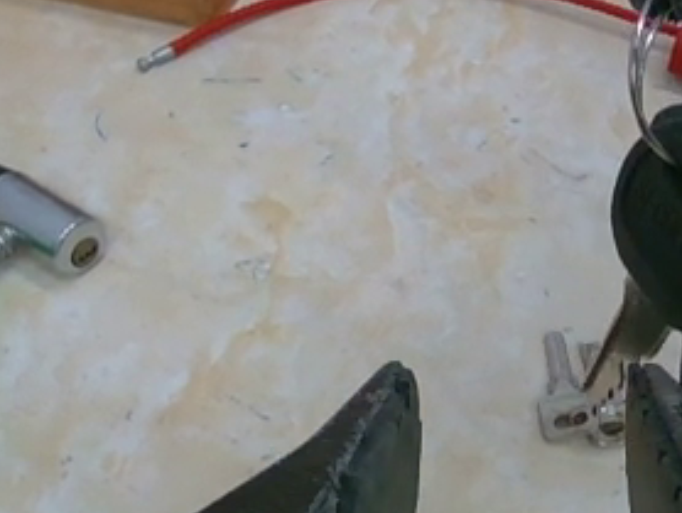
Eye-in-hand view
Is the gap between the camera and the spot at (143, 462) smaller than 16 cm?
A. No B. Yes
A
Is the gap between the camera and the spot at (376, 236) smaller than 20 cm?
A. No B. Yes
A
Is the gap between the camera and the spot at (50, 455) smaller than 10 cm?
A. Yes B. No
B
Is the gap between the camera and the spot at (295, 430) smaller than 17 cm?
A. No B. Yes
A
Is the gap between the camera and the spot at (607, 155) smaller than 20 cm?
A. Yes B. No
B
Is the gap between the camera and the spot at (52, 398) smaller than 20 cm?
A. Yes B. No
B
